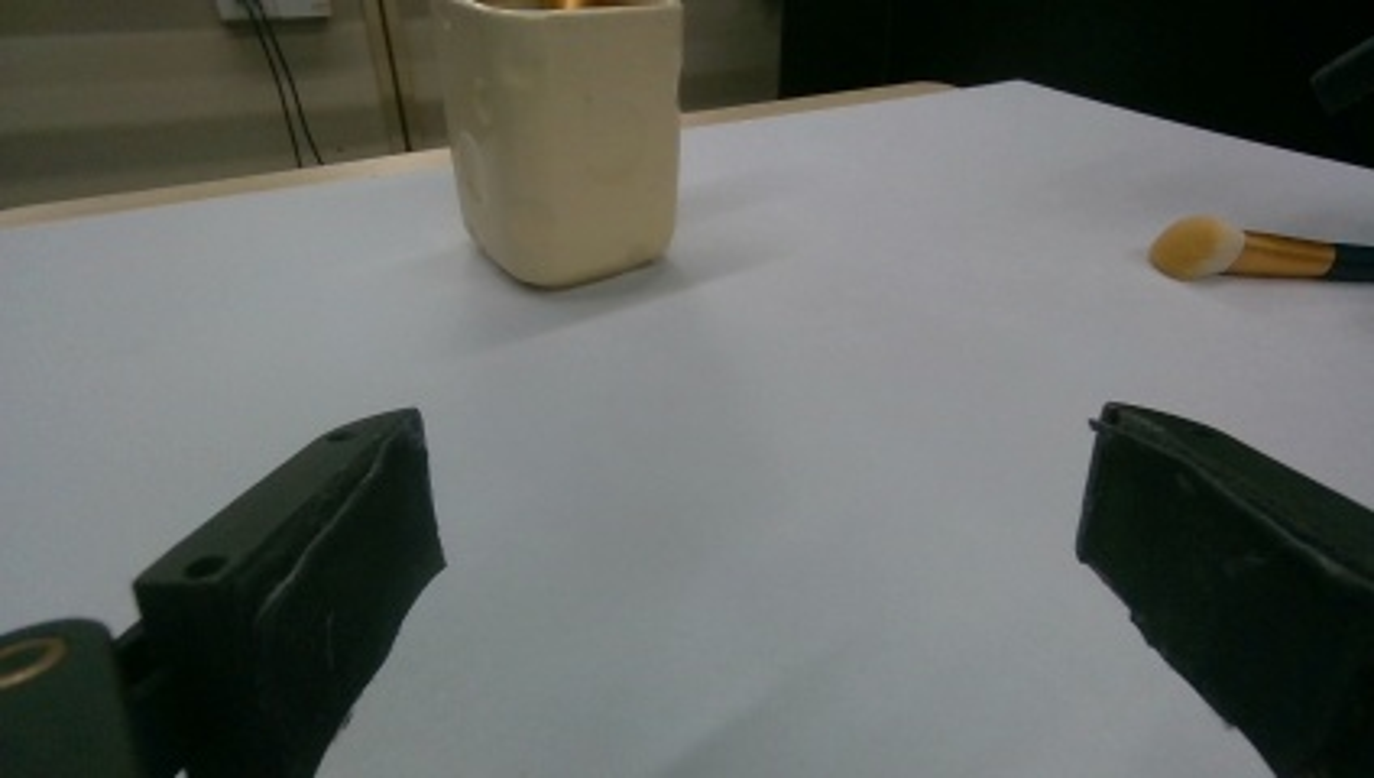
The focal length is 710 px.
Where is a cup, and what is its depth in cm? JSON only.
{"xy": [558, 69], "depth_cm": 24.9}
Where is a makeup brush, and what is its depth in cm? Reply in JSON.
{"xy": [1200, 251], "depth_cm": 33.5}
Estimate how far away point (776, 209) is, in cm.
39.2
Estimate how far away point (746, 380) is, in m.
0.260
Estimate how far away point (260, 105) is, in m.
1.252
